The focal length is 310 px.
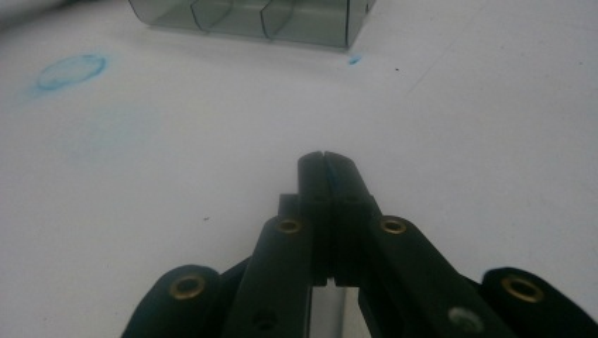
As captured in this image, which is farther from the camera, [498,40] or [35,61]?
[35,61]

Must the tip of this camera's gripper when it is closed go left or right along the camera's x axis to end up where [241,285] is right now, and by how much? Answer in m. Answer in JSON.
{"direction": "left", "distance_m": 0.019}

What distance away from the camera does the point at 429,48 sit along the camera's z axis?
0.696 ft

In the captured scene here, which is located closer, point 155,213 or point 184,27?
point 155,213

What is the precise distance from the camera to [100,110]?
7.58 inches

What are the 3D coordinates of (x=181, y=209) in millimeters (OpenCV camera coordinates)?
(-54, 19, 140)

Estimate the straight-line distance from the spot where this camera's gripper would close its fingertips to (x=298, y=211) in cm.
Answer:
3.3

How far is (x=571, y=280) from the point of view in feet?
0.36

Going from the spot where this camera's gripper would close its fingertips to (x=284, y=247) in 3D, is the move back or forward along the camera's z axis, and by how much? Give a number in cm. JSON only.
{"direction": "back", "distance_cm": 4.7}

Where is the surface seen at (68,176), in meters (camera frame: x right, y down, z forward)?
(-0.119, 0.004, 0.158)

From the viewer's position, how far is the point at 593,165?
0.14 m

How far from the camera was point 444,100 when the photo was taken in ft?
0.58

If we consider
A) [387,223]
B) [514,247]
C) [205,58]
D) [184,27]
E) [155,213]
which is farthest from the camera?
[184,27]

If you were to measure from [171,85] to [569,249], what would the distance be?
22.6 cm

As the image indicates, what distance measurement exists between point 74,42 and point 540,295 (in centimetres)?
33.5

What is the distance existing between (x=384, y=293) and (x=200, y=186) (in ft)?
0.35

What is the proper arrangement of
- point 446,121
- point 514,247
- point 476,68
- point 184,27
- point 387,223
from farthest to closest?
point 184,27 > point 476,68 > point 446,121 > point 514,247 > point 387,223

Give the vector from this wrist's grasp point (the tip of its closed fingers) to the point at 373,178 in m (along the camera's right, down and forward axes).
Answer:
(0.026, -0.002, 0.031)

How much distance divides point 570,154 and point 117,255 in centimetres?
21.0

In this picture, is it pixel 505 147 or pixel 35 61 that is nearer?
pixel 505 147

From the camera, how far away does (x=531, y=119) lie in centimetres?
16.2

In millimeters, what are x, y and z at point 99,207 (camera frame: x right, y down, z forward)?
(-94, 18, 144)

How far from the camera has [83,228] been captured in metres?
0.14

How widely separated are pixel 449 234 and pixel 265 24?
199 mm

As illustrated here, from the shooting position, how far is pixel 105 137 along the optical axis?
0.18m

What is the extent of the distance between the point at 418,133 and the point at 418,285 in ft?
0.40

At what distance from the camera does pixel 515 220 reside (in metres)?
0.12
